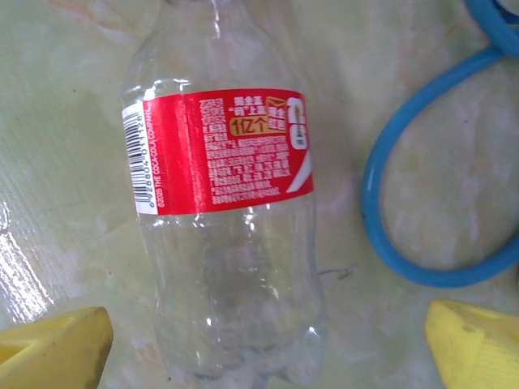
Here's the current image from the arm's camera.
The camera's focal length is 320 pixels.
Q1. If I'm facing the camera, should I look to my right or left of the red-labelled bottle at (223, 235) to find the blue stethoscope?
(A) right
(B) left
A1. (B)

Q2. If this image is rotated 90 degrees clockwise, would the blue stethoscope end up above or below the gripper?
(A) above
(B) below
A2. (B)

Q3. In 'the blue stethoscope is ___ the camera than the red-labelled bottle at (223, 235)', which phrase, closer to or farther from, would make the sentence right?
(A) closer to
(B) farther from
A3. (B)

